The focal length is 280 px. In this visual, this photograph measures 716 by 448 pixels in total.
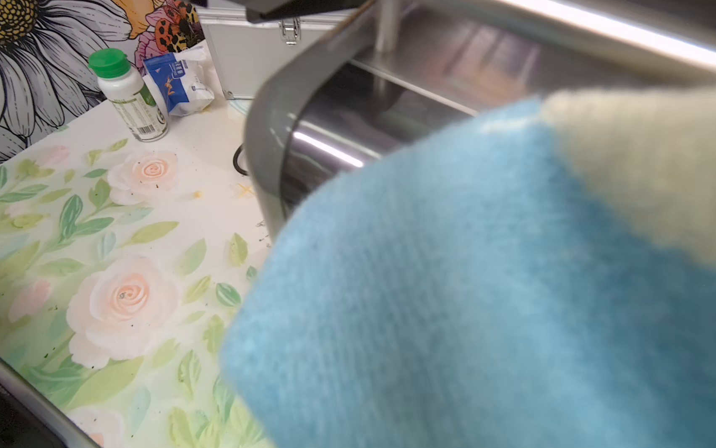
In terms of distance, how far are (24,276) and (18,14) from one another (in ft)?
1.113

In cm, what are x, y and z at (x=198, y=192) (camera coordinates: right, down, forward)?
(-22.0, -4.1, 38.3)

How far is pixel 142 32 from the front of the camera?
0.508 metres

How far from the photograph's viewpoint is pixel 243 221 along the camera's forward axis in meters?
0.360

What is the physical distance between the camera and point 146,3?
1.628 ft

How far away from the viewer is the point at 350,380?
0.051 m

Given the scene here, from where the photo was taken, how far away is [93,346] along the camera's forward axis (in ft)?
0.904

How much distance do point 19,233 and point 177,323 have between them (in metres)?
0.239

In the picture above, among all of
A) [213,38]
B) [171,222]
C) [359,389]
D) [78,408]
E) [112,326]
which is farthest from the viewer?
[213,38]

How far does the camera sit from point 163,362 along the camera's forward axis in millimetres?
273

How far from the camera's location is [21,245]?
1.061ft

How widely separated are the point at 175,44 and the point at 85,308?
50.8cm

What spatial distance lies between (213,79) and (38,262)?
342 mm

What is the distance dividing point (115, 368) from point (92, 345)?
36mm

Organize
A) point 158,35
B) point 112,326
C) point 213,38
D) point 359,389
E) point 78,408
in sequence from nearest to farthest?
1. point 359,389
2. point 78,408
3. point 112,326
4. point 213,38
5. point 158,35

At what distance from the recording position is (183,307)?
30.1cm

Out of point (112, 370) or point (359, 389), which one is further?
point (112, 370)

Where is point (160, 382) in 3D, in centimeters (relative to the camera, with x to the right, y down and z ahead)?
(-19.0, 14.2, 26.5)

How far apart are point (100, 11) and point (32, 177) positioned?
27.3 cm

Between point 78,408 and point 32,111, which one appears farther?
point 32,111

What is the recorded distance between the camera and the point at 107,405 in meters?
0.253

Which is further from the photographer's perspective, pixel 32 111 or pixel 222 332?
pixel 32 111

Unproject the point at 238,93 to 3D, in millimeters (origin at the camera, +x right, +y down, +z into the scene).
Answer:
(-207, -209, 482)
